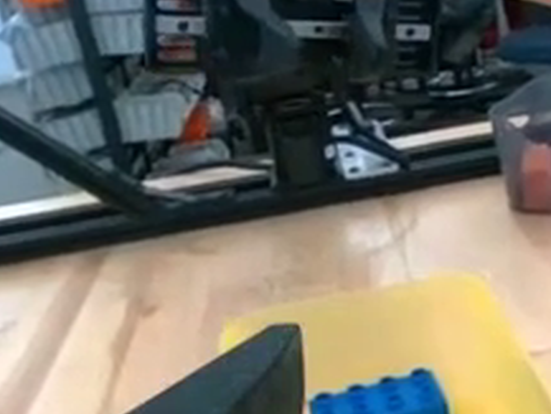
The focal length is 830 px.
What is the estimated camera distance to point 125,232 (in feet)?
2.414

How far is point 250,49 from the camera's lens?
46.9 centimetres

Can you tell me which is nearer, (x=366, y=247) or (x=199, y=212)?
(x=366, y=247)

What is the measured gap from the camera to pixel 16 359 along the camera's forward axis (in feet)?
1.851

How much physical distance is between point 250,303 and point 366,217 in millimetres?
154

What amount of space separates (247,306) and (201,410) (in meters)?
0.491

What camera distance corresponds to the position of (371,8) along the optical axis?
18.95 inches

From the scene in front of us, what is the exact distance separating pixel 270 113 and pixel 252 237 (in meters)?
0.107

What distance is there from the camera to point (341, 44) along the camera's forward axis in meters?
0.506

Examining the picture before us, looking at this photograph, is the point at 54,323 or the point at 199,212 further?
the point at 199,212

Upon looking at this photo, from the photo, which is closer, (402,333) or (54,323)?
(402,333)

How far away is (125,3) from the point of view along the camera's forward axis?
2589 mm

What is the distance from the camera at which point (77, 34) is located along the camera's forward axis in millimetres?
2545

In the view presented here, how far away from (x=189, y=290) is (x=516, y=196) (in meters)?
0.256

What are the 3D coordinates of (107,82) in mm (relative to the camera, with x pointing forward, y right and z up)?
(2652, -494, 379)

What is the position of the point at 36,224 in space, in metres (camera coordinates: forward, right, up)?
(0.786, -0.207, -0.016)

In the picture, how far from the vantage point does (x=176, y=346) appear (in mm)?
534

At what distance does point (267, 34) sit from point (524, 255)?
0.239m

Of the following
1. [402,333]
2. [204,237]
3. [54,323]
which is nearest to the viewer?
[402,333]

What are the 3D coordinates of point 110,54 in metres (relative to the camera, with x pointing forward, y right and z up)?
(2.638, -0.484, 0.463)

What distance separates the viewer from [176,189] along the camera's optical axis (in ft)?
2.608

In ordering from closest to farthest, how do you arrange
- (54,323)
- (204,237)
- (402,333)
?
(402,333)
(54,323)
(204,237)

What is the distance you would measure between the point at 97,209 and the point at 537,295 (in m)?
0.430
